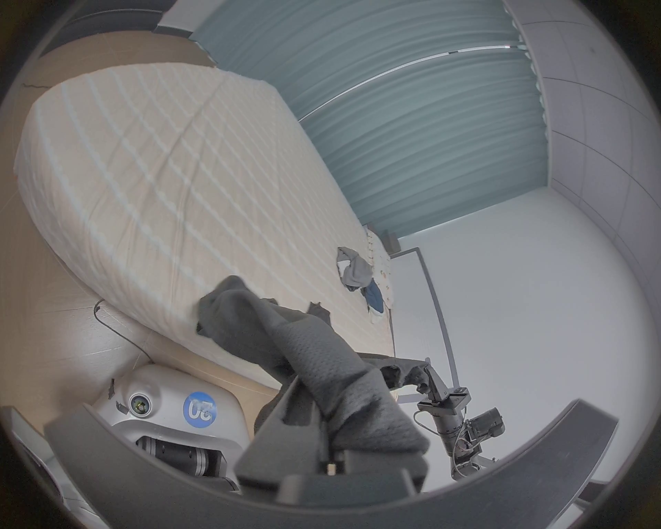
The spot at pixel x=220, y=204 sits 38.4 cm from the camera.
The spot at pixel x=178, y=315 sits 25.1 cm from the camera.
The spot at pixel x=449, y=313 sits 123.5 cm from the camera.
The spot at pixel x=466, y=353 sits 96.7 cm from the camera.
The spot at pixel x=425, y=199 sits 175.2 cm from the camera.
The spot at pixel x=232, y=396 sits 41.3 cm from the camera.
